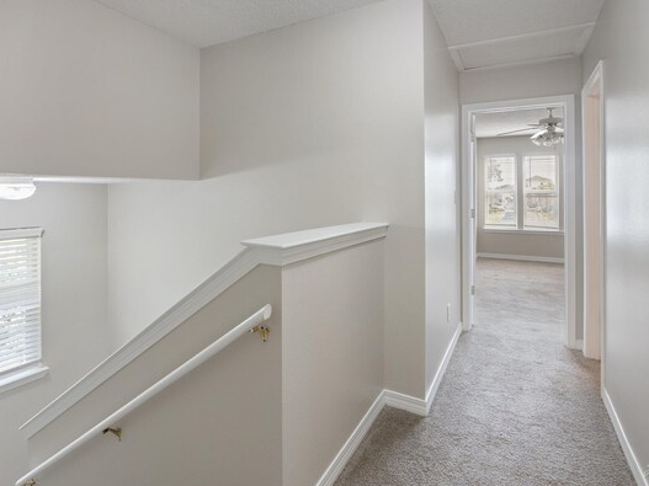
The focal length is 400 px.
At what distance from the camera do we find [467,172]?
393 cm

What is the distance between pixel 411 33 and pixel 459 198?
1.87 metres

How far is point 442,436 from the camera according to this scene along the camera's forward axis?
2280 mm

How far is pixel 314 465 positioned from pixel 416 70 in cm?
220

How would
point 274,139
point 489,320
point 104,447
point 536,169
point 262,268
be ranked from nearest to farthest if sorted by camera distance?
point 262,268
point 104,447
point 274,139
point 489,320
point 536,169

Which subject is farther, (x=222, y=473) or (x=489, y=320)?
(x=489, y=320)

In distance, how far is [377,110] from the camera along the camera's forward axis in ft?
8.38

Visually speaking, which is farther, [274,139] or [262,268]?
[274,139]

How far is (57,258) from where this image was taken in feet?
12.3

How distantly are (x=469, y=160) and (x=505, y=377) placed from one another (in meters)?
2.05

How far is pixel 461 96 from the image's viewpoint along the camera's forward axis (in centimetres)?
394

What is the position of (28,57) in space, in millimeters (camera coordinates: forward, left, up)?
(2311, 1719, 1081)

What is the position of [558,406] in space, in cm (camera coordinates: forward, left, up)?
(257, -148, -103)

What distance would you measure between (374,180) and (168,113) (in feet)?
5.82

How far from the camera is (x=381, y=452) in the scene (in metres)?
2.13

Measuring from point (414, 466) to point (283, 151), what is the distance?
215 centimetres

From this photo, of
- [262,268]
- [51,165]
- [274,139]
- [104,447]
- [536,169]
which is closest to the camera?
[262,268]

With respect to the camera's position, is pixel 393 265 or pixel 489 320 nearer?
pixel 393 265

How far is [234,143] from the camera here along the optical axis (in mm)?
3204

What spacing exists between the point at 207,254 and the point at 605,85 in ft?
10.1

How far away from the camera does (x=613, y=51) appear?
91.5 inches

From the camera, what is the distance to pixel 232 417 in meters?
1.57

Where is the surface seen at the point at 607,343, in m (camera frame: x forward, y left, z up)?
(2.48, -1.72, -0.61)
